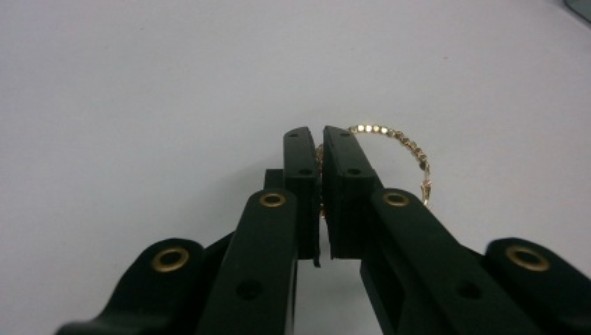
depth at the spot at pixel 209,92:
16.1 cm
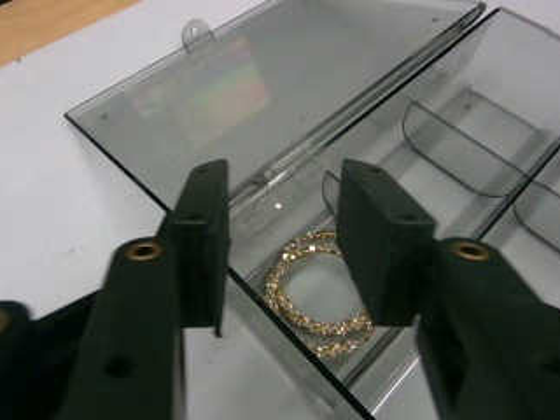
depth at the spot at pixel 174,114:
20.7 cm
